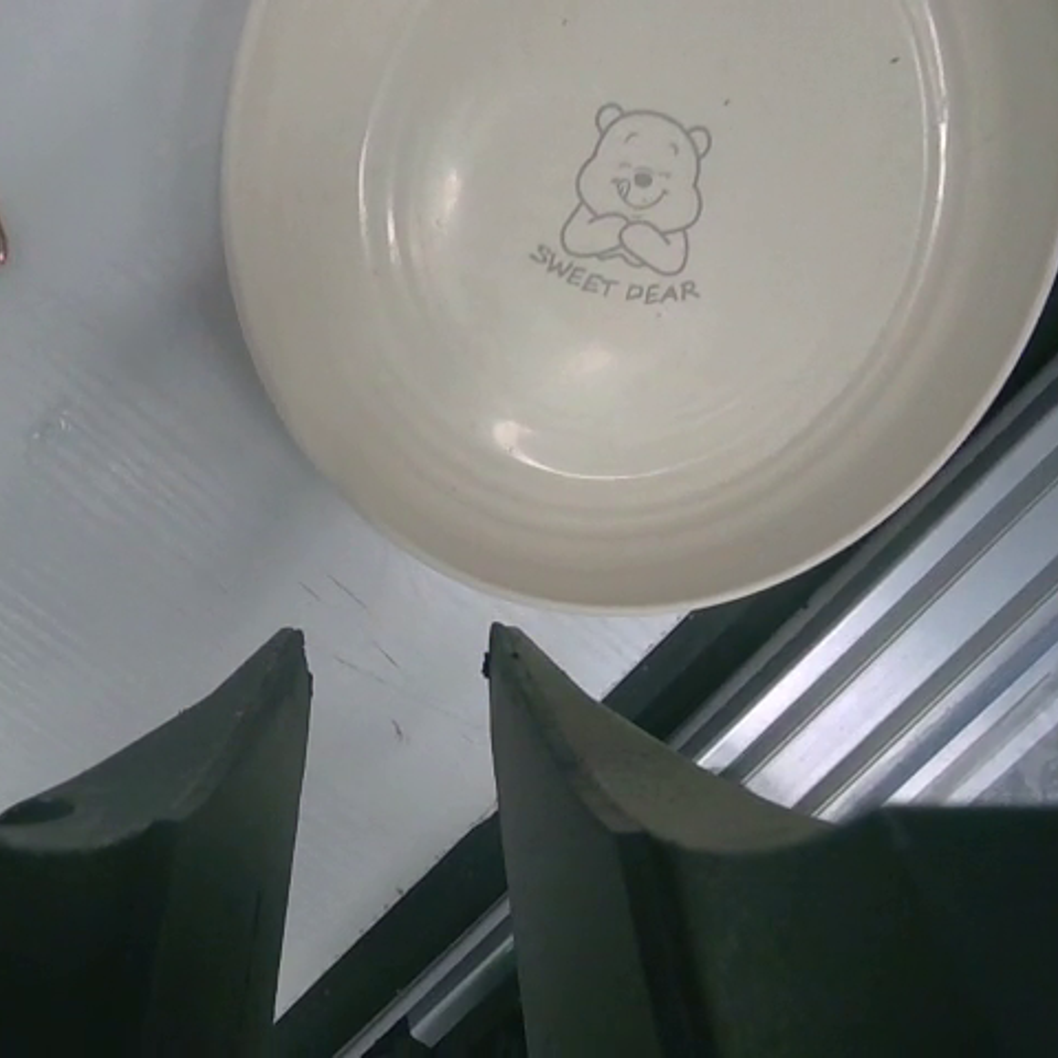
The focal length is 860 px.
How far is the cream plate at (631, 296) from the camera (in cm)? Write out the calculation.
Actual size ≈ 19.0 cm
Opposite edges: (239, 305), (1039, 305)
Size in the image = 1039 − 239 = 800 px
Depth = focal length × actual size ÷ size in the image = 860 × 19.0 ÷ 800 = 20.4 cm
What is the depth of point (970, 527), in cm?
25.5
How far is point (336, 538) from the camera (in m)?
0.23
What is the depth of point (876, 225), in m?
0.22
